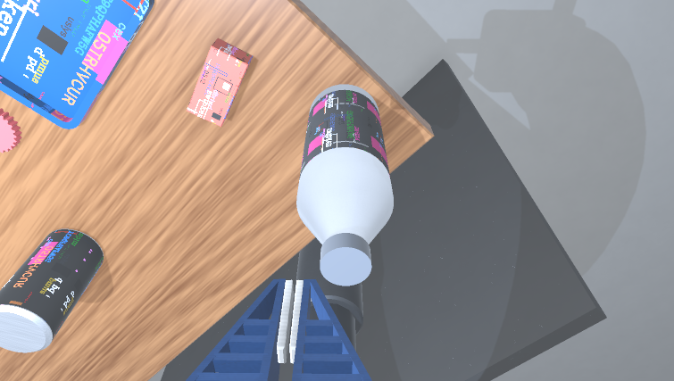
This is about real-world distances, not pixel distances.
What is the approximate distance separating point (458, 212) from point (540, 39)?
607 mm

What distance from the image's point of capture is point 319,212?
0.951 feet

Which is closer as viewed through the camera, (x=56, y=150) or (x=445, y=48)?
(x=56, y=150)

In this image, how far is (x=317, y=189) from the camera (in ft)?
0.974

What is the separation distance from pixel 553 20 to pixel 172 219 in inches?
37.13

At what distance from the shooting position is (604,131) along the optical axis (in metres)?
1.178

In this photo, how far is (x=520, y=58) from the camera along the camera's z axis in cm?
107.8

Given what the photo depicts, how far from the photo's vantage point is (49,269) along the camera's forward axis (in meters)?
0.462

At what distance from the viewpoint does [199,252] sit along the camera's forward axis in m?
0.535

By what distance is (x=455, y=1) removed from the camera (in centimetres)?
101.1

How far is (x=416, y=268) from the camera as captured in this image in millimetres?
674

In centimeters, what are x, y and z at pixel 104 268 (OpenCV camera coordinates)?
(-28.0, 9.4, 55.0)

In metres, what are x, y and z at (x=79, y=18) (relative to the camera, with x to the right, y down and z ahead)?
(-0.220, -0.147, 0.391)

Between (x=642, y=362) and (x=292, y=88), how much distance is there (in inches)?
73.00

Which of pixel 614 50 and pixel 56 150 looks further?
pixel 614 50

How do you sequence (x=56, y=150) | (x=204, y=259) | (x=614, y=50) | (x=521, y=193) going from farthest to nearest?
1. (x=614, y=50)
2. (x=521, y=193)
3. (x=204, y=259)
4. (x=56, y=150)

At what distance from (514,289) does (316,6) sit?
0.765 metres
